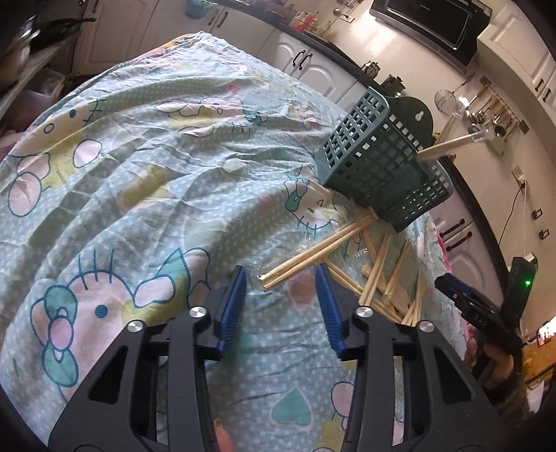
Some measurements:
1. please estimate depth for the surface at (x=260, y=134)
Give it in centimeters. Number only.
22.8
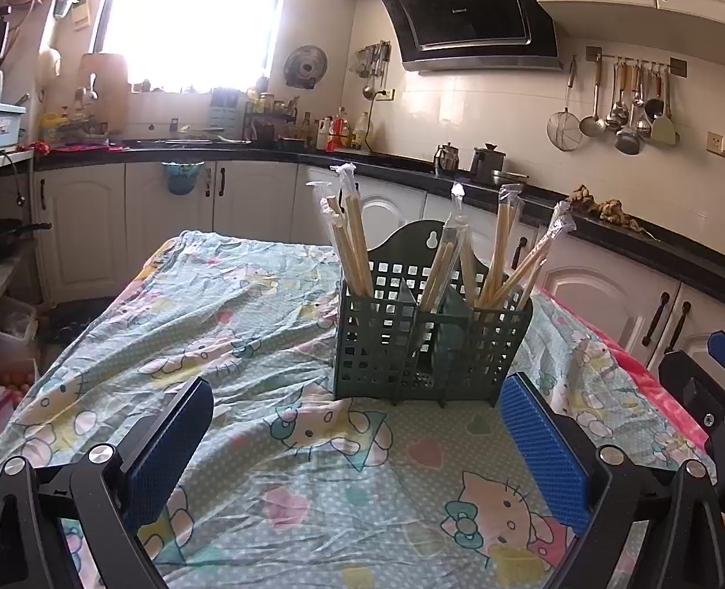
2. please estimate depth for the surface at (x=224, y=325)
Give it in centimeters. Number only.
40.8
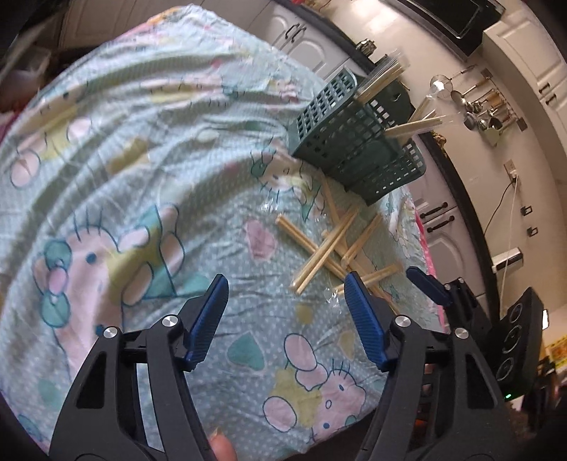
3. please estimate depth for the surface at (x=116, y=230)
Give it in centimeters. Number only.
10.6
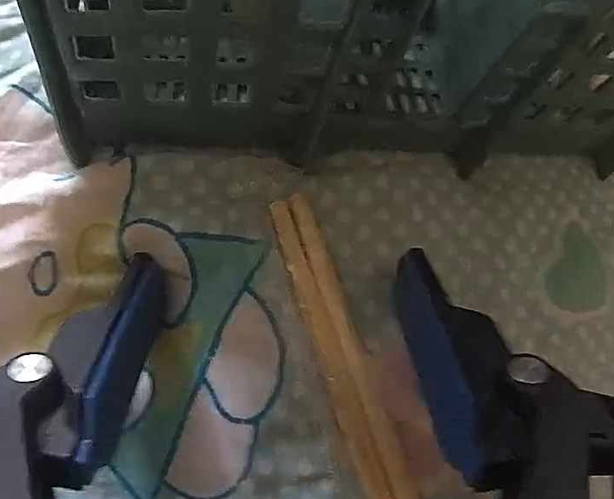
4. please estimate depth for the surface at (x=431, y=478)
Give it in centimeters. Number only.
11.7
